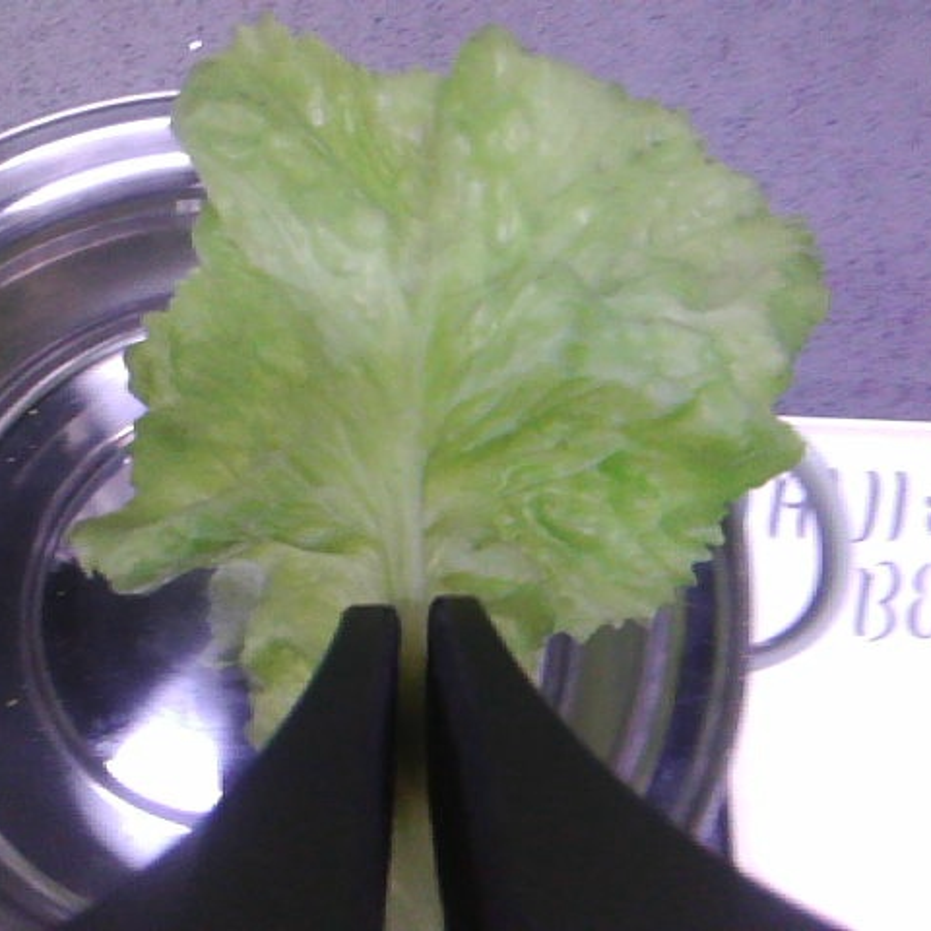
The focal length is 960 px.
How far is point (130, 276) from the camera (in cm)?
27.6
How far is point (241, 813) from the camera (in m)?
0.074
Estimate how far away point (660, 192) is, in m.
0.155
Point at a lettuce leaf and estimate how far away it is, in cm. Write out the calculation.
Location: (449, 367)
Endpoints: (147, 328), (763, 482)
Apparent span = √((763 - 147)² + (482 - 328)²) = 635 px
Actual span ≈ 9.9 cm
Depth = focal length × actual span / apparent span = 960 × 9.9 / 635 = 15.0 cm
